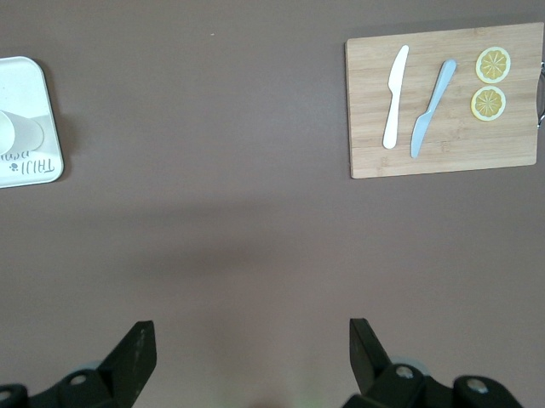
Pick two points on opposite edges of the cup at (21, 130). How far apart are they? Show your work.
Actual size ≈ 5.8 cm
Endpoints: (21, 116), (21, 151)
Apparent size = 151 − 116 = 35 px
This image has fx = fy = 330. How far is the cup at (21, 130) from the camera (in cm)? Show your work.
Depth = focal length × actual size / apparent size = 330 × 5.8 / 35 = 54.7 cm
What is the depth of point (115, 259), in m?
0.63
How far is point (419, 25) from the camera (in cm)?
56.0
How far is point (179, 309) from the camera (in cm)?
64.5
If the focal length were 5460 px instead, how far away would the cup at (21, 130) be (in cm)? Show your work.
Depth = focal length × actual size / apparent size = 5460 × 5.8 / 35 = 904.8 cm
